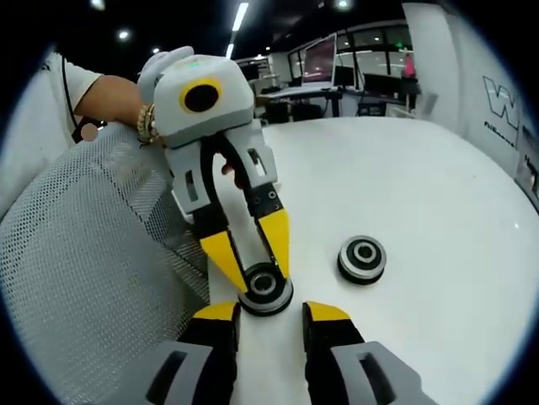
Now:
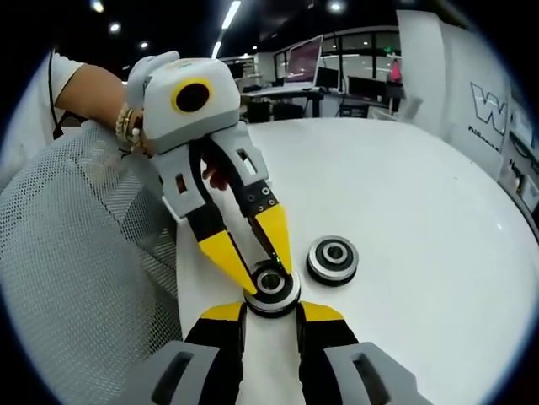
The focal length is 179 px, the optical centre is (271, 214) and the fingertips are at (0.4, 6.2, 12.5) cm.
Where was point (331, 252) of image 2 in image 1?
[361, 252]
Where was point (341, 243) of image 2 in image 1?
[370, 243]
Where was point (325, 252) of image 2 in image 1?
[356, 252]
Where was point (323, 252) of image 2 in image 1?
[354, 252]
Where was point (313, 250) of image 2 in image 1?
[344, 249]
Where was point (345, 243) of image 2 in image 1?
[374, 243]
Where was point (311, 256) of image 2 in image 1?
[342, 254]
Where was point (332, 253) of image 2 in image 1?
[362, 252]
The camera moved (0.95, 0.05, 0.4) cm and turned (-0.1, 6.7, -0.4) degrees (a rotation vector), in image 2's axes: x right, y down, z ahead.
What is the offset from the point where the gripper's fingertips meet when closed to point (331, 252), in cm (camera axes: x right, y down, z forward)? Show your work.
In image 1: (361, 252)
Lens distortion: too large to triangulate
Depth by eye ≈ 13.7 cm
Right of the camera ≈ 4.8 cm
Down from the camera ≈ 3.1 cm
Offset = (right, down, depth) - fingertips = (4.8, 3.1, 13.7) - (0.4, 6.2, 12.5) = (4.4, -3.1, 1.2) cm
If I closed now, would that point be between the fingertips? no
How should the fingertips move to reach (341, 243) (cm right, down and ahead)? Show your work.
In image 1: (370, 243)
Lens distortion: too large to triangulate
Depth by eye ≈ 13.9 cm
Right of the camera ≈ 5.8 cm
Down from the camera ≈ 2.4 cm
Offset = (right, down, depth) - fingertips = (5.8, 2.4, 13.9) - (0.4, 6.2, 12.5) = (5.4, -3.8, 1.4) cm
If I closed now, would that point be between the fingertips? no
